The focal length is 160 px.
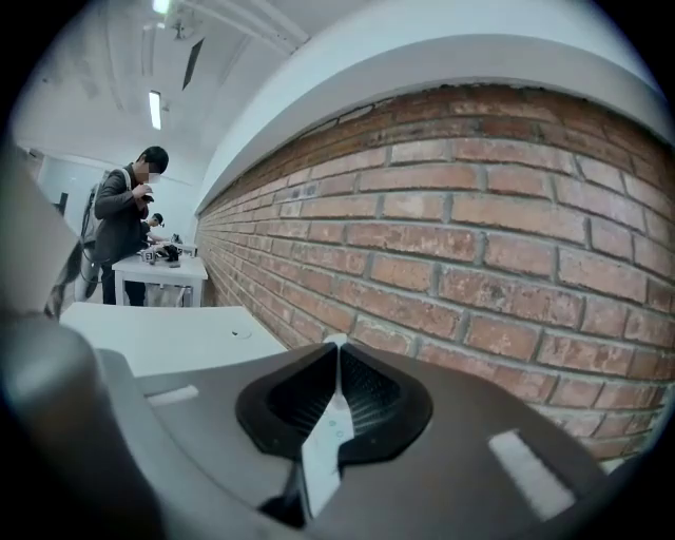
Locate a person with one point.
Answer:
(122, 224)

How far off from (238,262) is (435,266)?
0.757m

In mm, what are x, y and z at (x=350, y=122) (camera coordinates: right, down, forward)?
(28, -389, 339)

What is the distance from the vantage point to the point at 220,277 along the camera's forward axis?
856 mm

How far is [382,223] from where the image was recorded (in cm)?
27.2

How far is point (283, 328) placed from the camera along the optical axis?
0.415 m

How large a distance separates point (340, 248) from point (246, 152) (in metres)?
0.655

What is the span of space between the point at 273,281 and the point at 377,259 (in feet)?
1.083

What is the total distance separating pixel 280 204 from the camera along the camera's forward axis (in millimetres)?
490

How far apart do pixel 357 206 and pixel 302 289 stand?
229 millimetres

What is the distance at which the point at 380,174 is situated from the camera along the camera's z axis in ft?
0.921

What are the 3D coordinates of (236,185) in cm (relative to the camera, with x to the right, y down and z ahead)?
(-70.0, -56.3, 89.7)

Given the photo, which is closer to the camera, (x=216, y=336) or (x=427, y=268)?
(x=427, y=268)

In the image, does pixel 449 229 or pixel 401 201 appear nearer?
pixel 449 229

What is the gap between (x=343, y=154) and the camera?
34.3 centimetres

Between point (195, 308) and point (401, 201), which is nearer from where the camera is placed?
point (401, 201)

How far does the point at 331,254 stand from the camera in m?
0.334

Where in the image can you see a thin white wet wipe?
[325, 443]

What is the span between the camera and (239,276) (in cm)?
64.0
